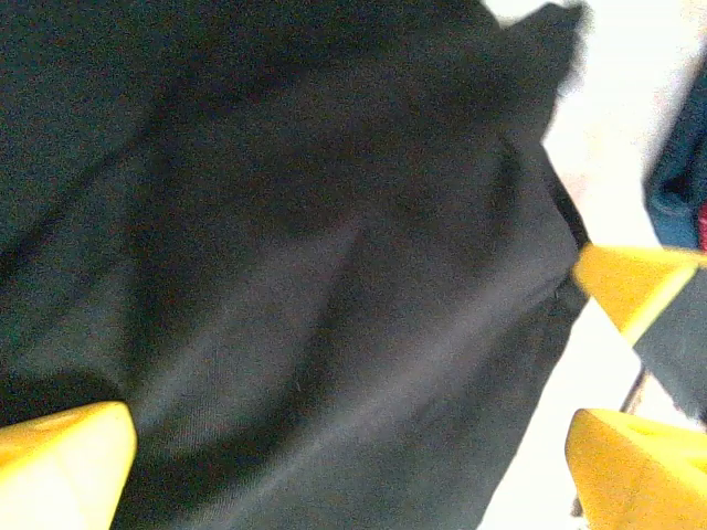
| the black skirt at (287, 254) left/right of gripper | left |
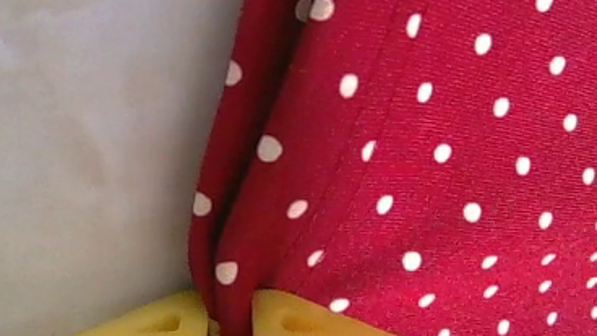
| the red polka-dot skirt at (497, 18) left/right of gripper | right |
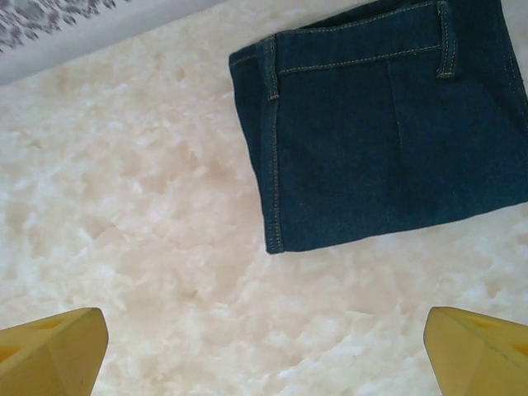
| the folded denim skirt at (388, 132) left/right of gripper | right |
